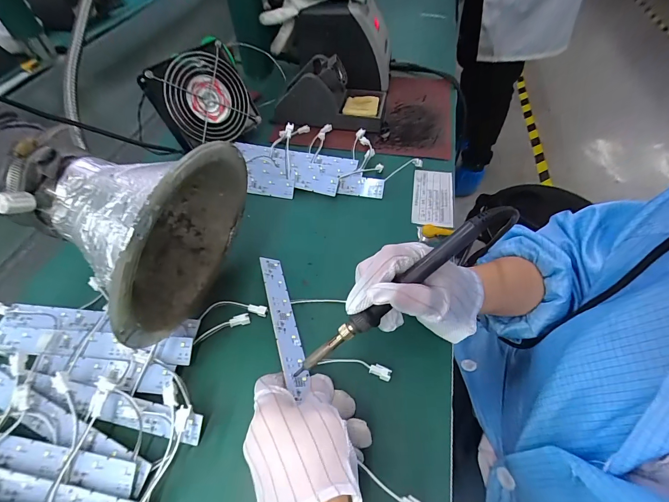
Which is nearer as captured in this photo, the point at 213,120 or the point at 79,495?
the point at 79,495

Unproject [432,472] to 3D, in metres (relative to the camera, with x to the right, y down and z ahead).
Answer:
(0.080, 0.181, 0.261)

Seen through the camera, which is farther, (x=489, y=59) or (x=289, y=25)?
(x=489, y=59)

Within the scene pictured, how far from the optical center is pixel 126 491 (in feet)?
0.767

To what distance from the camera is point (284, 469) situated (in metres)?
0.188

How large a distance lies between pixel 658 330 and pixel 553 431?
113 mm

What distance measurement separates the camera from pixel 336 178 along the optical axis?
41.7 centimetres

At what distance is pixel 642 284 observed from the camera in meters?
0.232

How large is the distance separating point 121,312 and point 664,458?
13.14 inches

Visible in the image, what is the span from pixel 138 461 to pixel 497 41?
4.564 feet

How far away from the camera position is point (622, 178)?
1.512 m

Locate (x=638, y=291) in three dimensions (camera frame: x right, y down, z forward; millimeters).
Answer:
(219, 29, 230)

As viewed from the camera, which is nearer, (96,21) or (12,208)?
(12,208)

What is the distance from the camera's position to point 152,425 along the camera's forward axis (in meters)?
0.265

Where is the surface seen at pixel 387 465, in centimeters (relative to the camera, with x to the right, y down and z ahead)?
(4.3, 17.4, 25.8)

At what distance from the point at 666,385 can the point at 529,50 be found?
121.0 centimetres

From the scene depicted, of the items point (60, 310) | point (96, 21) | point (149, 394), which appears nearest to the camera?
point (149, 394)

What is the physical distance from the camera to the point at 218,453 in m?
0.261

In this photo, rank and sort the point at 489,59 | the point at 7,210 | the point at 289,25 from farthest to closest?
1. the point at 489,59
2. the point at 289,25
3. the point at 7,210

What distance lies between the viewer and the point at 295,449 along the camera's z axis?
0.638 feet

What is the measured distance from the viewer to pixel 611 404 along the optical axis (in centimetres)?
21.9

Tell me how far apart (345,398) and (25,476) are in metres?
0.247

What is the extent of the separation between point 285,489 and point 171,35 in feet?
3.225
